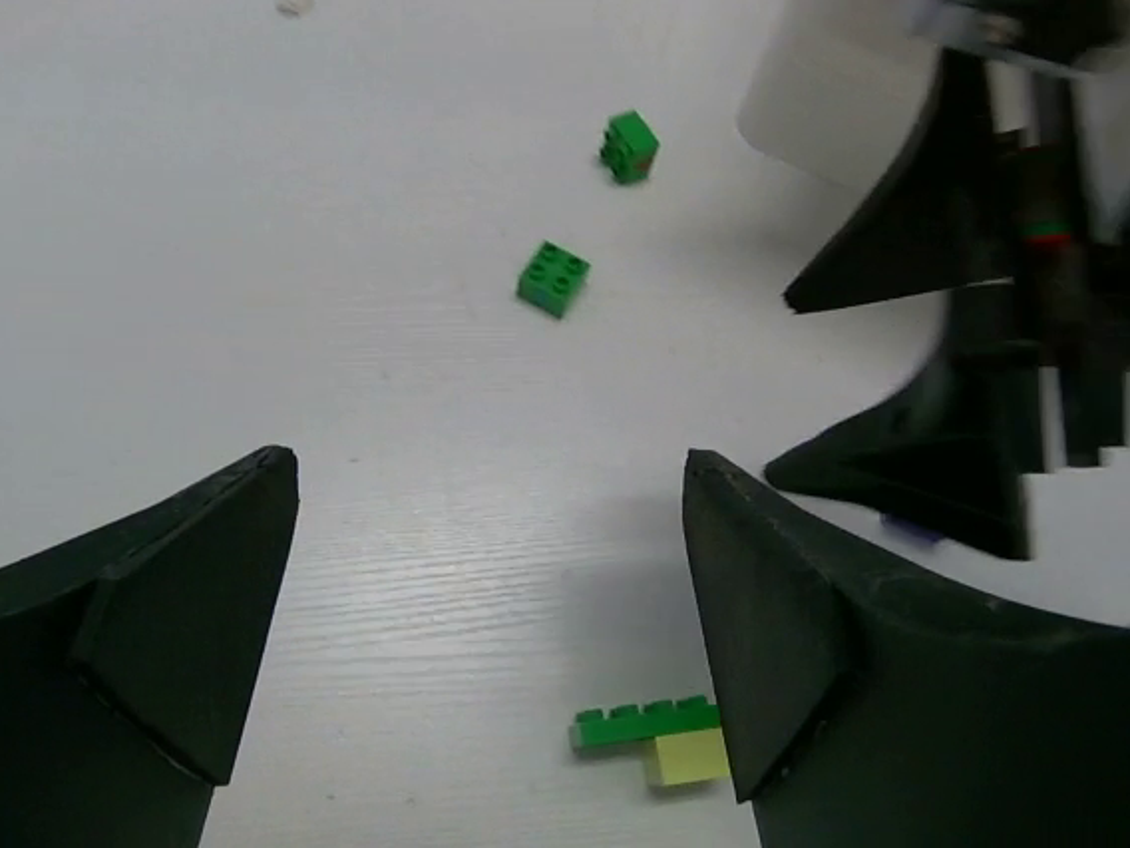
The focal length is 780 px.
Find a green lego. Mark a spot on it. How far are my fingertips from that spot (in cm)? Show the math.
Where the fingertips would meet: pixel (486, 466), depth ≈ 14.9 cm
Green lego: pixel (554, 279), depth ≈ 44.9 cm
Forward = object depth − fingertip depth = 44.9 − 14.9 = 30.0 cm
Right of the fingertips ≈ 2.8 cm
Down from the fingertips ≈ -7.3 cm
Total distance = √(forward² + right² + down²) = √(30.0² + 2.8² + (-7.3)²) = 31.0 cm
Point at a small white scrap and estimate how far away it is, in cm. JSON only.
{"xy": [297, 2], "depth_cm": 56.0}
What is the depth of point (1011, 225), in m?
0.18
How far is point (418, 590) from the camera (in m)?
0.38
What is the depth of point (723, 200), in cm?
51.5
